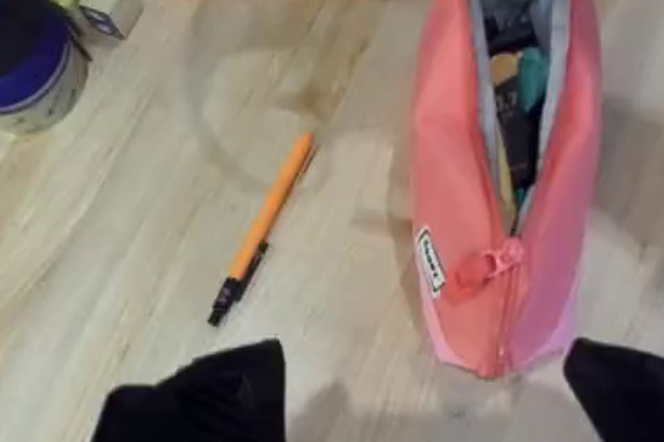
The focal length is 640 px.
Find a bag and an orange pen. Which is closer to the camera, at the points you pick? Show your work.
Bag: at (498, 271), depth ~ 29.2 cm
Orange pen: at (245, 262), depth ~ 41.4 cm
Depths: 29.2 < 41.4
Closer: bag
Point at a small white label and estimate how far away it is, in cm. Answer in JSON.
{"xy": [432, 271], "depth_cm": 35.0}
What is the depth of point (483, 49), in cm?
34.4
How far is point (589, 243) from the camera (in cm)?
37.6
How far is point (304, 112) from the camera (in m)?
0.441
